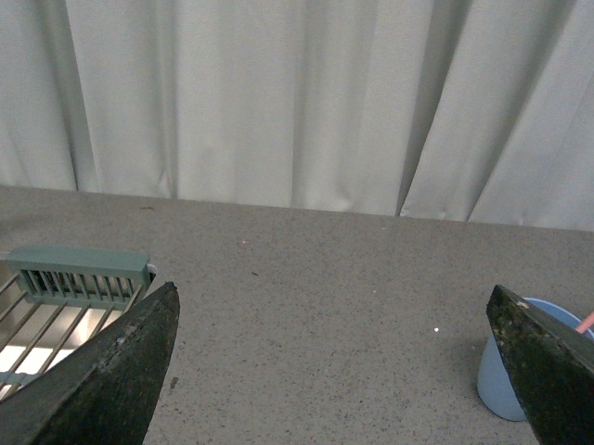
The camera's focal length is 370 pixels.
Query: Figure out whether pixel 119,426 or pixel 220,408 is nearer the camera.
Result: Pixel 119,426.
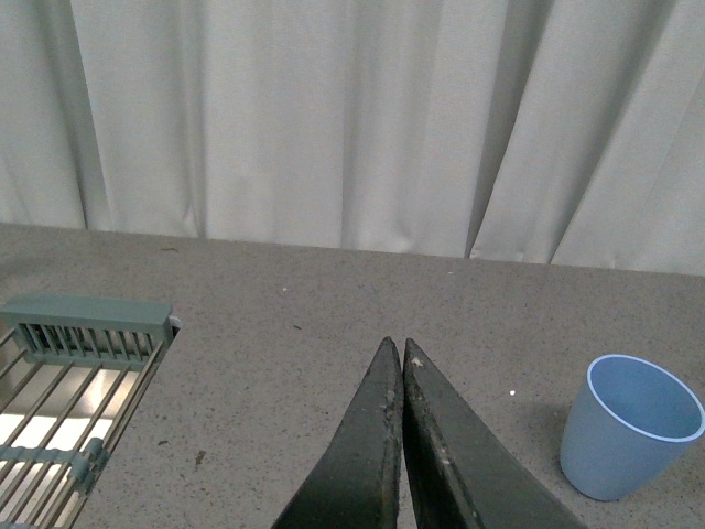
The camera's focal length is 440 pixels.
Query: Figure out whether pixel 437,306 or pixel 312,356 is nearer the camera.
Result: Pixel 312,356.
